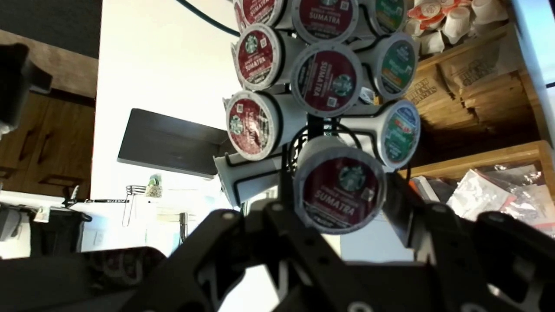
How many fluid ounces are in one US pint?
One US pint contains 16 US fluid ounces.
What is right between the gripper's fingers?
A coffee pod with a dark red lid is between the gripper's fingers.
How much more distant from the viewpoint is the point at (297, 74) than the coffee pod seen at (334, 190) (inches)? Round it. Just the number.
2
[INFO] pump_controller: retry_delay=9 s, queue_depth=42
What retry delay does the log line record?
The log line records a retry delay of 9 s.
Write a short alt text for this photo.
A robot gripper reaches in at a rack of Starbucks coffee pods above a white table, with wooden compartments to the right.
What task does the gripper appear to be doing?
It appears to be taking a coffee pod from a rack or putting one back.
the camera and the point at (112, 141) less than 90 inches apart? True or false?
True.
